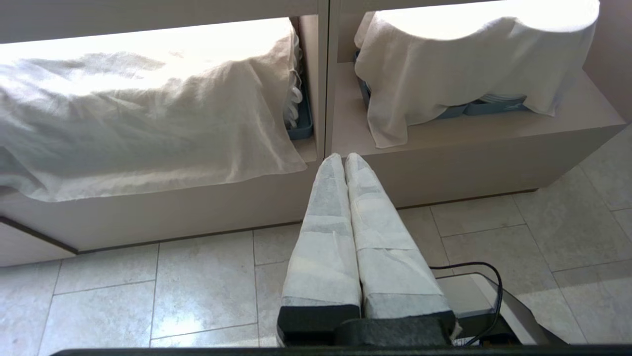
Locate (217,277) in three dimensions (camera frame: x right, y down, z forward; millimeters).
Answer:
(-335, 323, 1079)

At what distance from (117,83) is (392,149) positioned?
25.90 inches

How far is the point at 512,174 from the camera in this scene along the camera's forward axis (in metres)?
1.068

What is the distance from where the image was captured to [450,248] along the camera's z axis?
3.755 feet

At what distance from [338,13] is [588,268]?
4.096ft

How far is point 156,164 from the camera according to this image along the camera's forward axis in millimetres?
784

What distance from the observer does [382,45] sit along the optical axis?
0.735 m

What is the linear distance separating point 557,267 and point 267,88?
45.46 inches

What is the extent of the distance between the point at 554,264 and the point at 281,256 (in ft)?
3.148

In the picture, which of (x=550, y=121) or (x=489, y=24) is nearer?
(x=489, y=24)

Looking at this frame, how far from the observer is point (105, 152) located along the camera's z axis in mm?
759

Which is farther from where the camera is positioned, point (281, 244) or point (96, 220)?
point (281, 244)

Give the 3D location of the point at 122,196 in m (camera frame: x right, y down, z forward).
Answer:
(-0.501, 0.039, 0.820)

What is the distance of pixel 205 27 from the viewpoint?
0.717 m

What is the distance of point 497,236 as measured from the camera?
116.9 cm

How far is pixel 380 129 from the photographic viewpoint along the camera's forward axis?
843 millimetres

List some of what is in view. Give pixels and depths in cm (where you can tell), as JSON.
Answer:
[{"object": "black cable", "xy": [500, 291]}, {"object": "large rumpled white cloth", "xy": [142, 123], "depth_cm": 72.2}, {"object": "smaller white cloth", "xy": [444, 64], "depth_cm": 71.9}]

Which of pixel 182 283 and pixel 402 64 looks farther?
pixel 182 283
